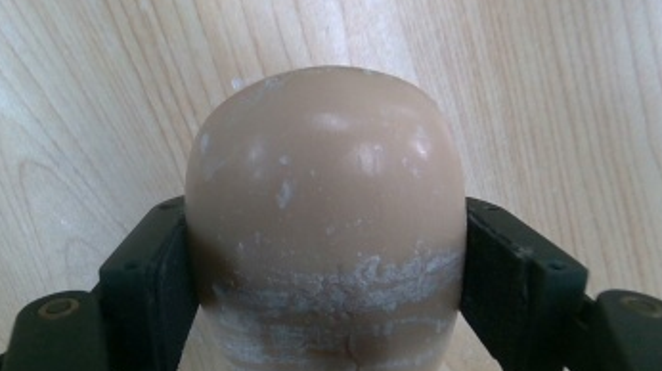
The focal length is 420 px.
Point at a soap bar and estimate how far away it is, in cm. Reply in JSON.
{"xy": [326, 197], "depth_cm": 6.3}
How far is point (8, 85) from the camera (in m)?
0.129
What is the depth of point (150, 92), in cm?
13.2
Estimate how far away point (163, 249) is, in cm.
6.9
